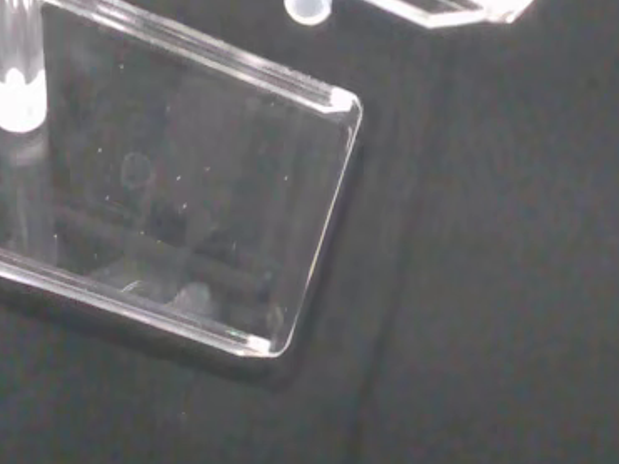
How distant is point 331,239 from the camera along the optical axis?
335 mm

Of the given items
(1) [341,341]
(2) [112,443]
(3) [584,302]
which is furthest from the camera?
(3) [584,302]

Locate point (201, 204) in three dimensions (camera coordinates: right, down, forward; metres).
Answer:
(-0.034, -0.009, 0.327)

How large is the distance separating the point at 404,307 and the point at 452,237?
0.03m

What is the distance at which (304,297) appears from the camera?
32.5cm

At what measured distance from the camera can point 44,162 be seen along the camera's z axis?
321 mm

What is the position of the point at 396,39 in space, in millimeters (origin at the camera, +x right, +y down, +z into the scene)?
(31, -69, 367)

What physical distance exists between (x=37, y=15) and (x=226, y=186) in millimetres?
86

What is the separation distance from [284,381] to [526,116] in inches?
5.31

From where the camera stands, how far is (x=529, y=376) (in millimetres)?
334

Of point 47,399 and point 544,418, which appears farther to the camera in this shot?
point 544,418

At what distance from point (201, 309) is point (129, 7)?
10.4 cm

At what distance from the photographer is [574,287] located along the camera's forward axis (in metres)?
0.35

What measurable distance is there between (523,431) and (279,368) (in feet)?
0.27

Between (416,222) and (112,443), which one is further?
(416,222)

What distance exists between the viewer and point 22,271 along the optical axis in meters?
0.31

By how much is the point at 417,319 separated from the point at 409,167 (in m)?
0.05

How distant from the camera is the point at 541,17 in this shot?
385 millimetres

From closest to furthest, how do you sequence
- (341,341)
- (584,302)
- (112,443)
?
(112,443) < (341,341) < (584,302)

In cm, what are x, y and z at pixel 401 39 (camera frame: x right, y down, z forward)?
(3.3, -6.9, 36.7)

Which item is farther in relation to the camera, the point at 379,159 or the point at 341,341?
the point at 379,159

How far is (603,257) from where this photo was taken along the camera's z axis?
356mm

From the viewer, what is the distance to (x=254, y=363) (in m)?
0.32
